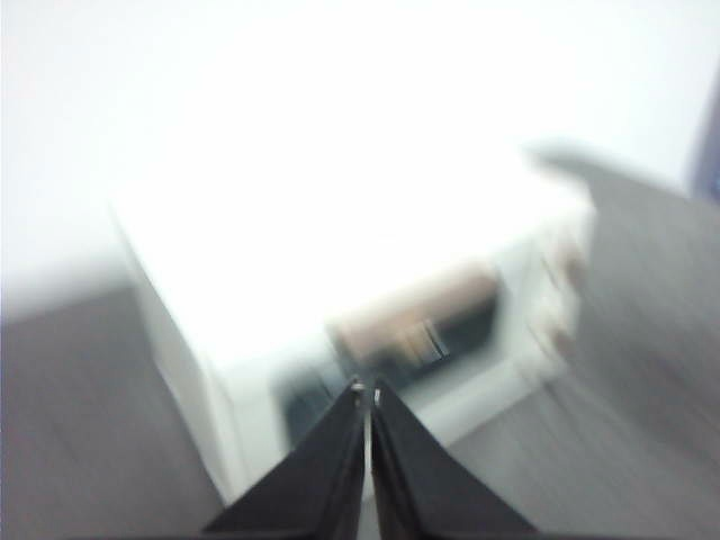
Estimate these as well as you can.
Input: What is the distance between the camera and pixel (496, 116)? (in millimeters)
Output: 888 mm
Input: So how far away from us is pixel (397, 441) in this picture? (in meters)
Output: 0.087 m
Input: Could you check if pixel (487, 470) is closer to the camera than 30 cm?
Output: no
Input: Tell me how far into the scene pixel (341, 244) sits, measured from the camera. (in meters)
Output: 0.404 m
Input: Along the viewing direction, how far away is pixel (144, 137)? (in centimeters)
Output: 63.9 cm
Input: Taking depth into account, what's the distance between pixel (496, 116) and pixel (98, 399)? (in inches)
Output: 28.9 in
